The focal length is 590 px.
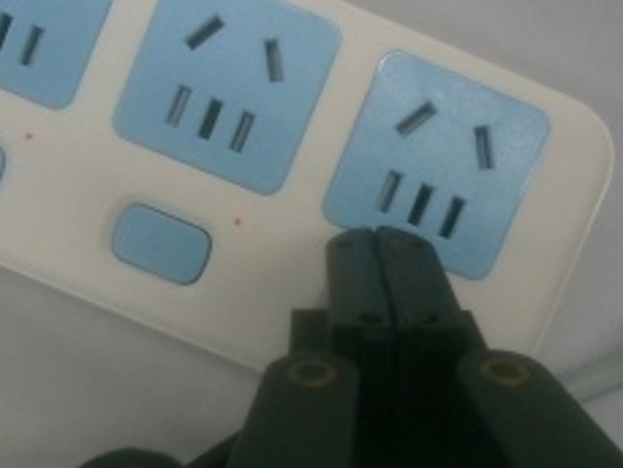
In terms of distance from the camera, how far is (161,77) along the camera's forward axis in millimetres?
108

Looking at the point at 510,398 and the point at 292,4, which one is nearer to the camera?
the point at 510,398

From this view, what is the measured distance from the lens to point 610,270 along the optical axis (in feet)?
0.455

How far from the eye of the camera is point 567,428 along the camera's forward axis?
6.0cm

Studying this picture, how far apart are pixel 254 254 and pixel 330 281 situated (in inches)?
1.16

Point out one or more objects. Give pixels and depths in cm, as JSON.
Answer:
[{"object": "power strip", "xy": [194, 142], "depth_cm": 10.8}]

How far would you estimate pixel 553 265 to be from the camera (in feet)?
0.359

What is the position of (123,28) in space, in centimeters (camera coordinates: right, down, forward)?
(-3.4, -3.7, 10.8)

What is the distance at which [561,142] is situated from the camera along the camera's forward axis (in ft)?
0.355

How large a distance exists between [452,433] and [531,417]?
0.51 inches

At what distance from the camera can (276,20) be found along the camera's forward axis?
107 mm

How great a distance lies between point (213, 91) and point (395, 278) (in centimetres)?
5.1

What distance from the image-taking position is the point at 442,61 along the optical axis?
0.108 m

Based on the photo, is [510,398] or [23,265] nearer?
[510,398]

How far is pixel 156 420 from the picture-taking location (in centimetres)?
14.1

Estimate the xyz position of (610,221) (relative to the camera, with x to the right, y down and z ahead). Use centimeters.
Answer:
(7.1, -0.3, 13.8)

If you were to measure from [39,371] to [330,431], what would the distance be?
10.5cm
